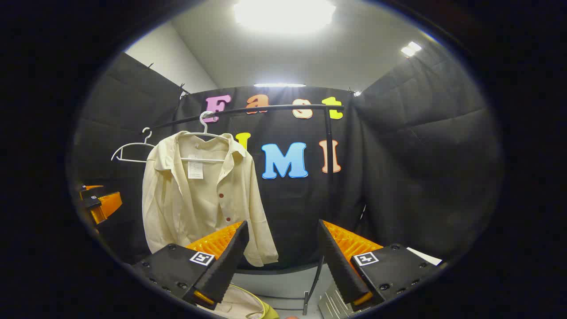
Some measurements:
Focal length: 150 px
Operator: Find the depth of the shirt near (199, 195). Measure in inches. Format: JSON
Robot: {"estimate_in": 17}
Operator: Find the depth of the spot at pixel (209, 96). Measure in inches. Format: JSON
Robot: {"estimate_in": 45}
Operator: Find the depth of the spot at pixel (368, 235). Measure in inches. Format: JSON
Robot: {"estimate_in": 33}
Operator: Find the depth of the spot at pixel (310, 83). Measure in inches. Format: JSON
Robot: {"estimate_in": 104}
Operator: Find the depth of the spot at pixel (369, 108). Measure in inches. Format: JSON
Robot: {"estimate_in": 37}
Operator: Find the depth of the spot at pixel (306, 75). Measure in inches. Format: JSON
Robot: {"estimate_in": 95}
